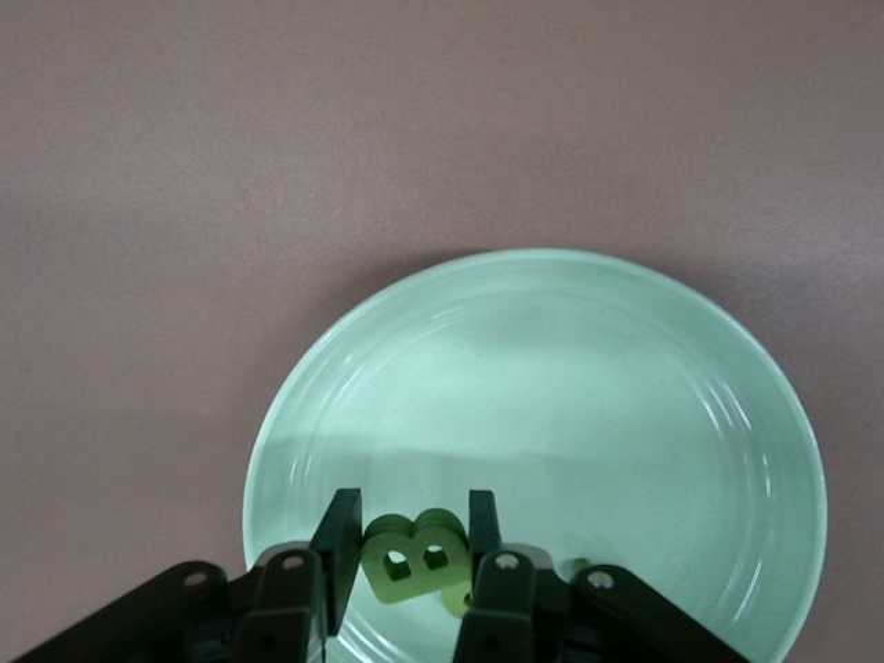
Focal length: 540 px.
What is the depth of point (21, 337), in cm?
20.5
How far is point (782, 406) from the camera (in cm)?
17.6
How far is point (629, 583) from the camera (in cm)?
10.8
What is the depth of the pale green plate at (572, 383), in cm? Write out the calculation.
Physical size ≈ 18.3 cm
Opposite edges: (285, 382), (823, 487)
Apparent size = sqrt((823 - 285)^2 + (487 - 382)^2) = 548 px
Depth = focal length * physical size / apparent size = 540 * 18.3 / 548 = 18.0 cm
